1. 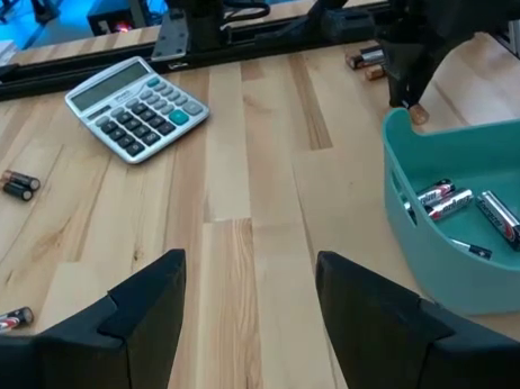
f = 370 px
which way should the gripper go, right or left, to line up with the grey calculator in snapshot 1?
left

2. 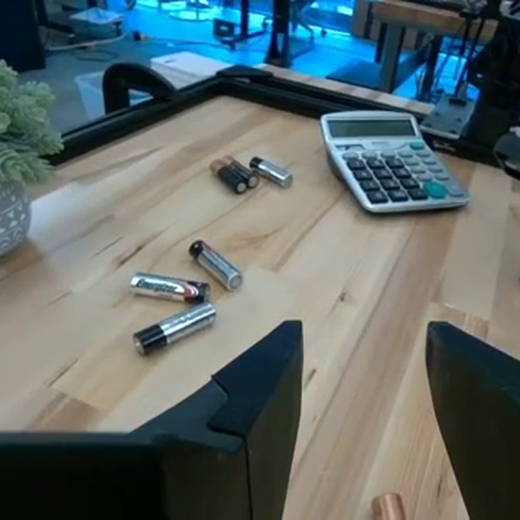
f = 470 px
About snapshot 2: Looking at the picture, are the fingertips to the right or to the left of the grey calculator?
left

